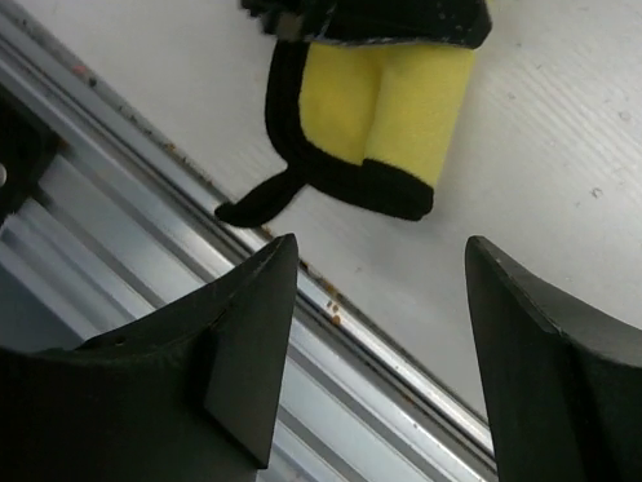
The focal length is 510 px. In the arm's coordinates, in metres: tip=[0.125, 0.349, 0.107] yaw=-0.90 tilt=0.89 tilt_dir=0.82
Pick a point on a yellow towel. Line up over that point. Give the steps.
Yellow towel: at (362, 120)
Spot straight below the gripper: (417, 226)
Error right in the image ≈ -0.023 m
Error up in the image ≈ 0.048 m
Image right, in the arm's axes = (cos(yaw), sin(yaw)) = (cos(-0.90), sin(-0.90)) = (0.622, -0.783)
Image up, in the arm's axes = (-sin(yaw), cos(yaw)) = (0.783, 0.622)
Move = error right * image right + error up * image up = -0.023 * (0.622, -0.783) + 0.048 * (0.783, 0.622) = (0.023, 0.048) m
Goal = tip + move = (0.125, 0.349) + (0.023, 0.048) = (0.148, 0.397) m
Distance to move = sqrt(0.023^2 + 0.048^2) = 0.053 m
Lined up already (within 0.02 m)? 0.053 >= 0.02, so no
